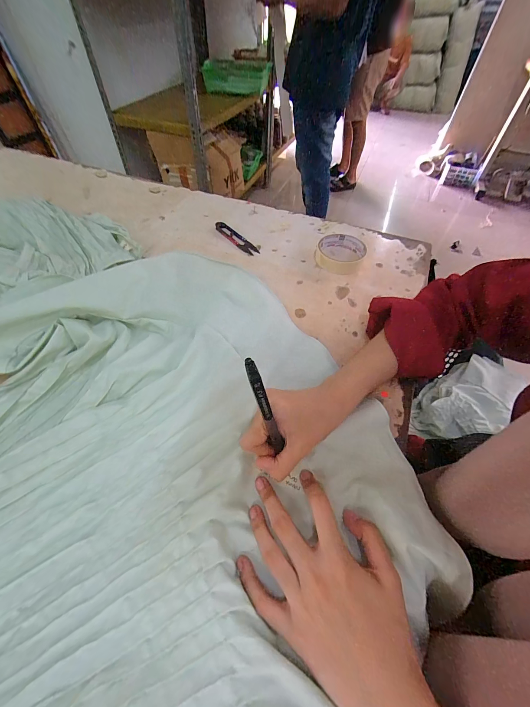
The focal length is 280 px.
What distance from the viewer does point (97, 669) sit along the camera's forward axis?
197mm

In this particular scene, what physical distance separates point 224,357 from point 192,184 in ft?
5.13

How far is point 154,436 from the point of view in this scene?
0.967ft

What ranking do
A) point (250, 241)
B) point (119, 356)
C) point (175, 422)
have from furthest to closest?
1. point (250, 241)
2. point (119, 356)
3. point (175, 422)

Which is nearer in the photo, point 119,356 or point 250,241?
point 119,356

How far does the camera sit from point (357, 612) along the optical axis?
19.6cm

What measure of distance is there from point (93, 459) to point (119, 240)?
0.36 meters

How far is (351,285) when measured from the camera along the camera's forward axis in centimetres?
45.6

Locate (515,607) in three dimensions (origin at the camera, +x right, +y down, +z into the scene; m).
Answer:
(0.186, 0.188, 0.207)

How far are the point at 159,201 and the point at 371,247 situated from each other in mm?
453

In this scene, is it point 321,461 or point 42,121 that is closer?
point 321,461

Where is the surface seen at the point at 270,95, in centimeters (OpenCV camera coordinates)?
(3.7, -164.7, 178.4)

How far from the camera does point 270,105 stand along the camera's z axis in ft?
6.18

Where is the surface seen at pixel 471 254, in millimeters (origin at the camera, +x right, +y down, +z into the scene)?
(1342, -641, 1813)

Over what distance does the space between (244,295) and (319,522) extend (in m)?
0.28

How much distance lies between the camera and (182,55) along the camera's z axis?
43.65 inches

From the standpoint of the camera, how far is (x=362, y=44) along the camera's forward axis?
123.8 centimetres

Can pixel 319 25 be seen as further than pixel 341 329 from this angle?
Yes

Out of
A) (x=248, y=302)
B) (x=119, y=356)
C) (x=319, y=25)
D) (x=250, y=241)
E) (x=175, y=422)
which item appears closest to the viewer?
(x=175, y=422)

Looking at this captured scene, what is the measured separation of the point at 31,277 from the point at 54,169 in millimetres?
532

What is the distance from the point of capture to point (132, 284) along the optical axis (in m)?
0.37

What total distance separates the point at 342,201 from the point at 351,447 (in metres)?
2.45

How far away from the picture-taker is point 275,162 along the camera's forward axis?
246.1 cm
